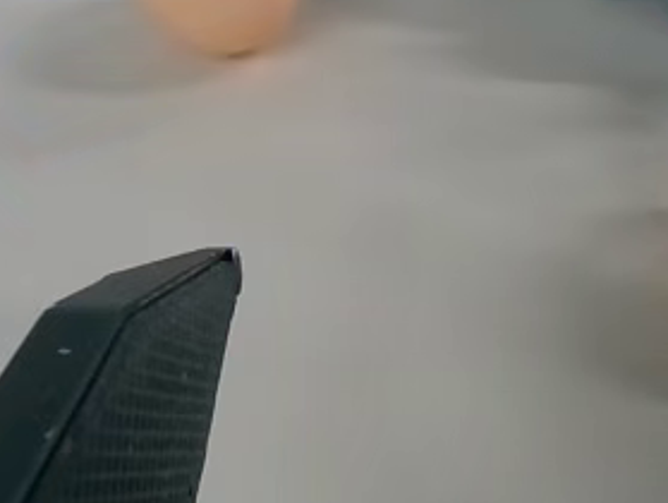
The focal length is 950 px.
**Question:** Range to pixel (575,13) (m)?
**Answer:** 0.240 m

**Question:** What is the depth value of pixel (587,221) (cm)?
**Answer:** 18.0 cm

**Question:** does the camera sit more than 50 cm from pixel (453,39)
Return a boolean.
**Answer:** False

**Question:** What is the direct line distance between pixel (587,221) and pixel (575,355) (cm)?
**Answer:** 3.4 cm

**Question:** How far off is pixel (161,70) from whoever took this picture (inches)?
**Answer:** 9.4 in

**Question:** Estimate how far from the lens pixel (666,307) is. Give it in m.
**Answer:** 0.162 m

